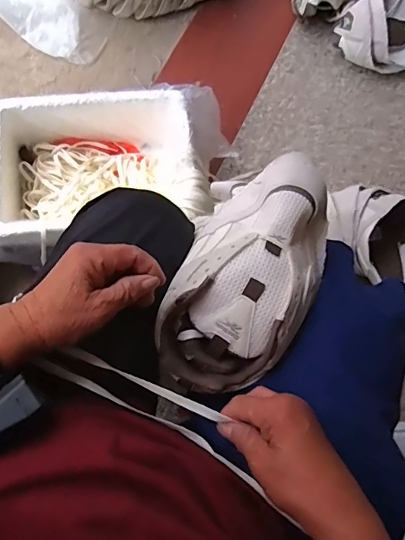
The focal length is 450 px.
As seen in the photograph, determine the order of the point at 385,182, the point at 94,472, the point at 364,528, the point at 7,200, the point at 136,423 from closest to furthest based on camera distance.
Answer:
the point at 94,472 → the point at 364,528 → the point at 136,423 → the point at 7,200 → the point at 385,182

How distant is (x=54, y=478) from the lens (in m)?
0.255

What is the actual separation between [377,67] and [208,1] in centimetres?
41.0

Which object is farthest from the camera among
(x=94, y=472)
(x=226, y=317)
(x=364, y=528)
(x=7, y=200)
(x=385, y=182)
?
(x=385, y=182)

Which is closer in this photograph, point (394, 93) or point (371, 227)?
point (371, 227)

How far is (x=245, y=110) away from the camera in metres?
0.992

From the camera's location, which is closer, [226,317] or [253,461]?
[253,461]

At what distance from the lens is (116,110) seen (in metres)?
0.793

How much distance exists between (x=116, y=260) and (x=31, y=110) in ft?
1.771

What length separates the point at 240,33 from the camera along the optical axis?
104.0cm

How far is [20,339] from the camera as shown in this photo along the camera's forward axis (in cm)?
31.8

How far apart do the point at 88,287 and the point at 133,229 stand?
0.126 metres

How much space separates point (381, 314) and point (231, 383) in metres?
0.181

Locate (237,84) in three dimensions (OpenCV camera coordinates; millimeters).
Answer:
(75, -416, 1006)

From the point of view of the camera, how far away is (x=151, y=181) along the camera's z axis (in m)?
0.840

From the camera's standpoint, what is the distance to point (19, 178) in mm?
819

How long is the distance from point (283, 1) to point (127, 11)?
37.5 cm

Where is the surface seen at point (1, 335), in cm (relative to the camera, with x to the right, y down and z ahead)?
(-14.7, 4.7, 31.6)

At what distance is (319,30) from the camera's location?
3.463 feet

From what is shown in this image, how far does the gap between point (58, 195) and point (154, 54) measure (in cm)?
44.5

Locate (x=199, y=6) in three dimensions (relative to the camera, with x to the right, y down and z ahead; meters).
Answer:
(-0.010, -0.610, 1.028)

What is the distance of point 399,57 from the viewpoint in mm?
1065
